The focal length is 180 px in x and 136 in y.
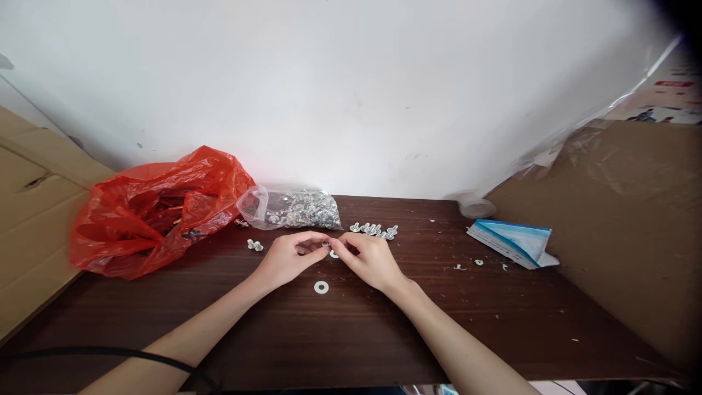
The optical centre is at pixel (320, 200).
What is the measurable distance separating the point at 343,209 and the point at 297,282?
22.4 centimetres

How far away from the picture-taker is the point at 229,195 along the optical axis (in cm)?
29.5

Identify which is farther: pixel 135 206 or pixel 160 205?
pixel 160 205

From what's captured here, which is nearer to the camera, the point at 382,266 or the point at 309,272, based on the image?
the point at 382,266

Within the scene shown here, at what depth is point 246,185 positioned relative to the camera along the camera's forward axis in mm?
359

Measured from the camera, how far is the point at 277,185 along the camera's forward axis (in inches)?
16.34

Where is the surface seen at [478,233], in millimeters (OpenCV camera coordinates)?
(333, 93, 373)

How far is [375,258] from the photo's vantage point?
8.85 inches

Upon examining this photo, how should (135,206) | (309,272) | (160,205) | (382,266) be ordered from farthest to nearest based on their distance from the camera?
(160,205)
(135,206)
(309,272)
(382,266)

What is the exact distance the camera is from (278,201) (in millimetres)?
413

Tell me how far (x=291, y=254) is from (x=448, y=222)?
396mm

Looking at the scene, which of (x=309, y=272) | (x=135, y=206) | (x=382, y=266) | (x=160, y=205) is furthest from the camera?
(x=160, y=205)

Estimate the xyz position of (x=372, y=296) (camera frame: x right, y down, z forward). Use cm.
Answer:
(7.7, 18.7, 26.0)

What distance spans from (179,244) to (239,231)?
0.308 ft

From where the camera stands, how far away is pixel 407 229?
38.6 cm

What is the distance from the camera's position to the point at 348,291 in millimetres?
263

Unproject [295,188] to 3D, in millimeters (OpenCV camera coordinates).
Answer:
(-59, -37, 426)

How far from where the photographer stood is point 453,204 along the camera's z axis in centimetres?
48.8

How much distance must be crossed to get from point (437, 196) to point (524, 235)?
0.625 ft

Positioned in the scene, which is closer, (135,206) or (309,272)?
(309,272)

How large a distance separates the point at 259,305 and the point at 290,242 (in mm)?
116

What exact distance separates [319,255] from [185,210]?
249 millimetres

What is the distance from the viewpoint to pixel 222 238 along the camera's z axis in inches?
12.97
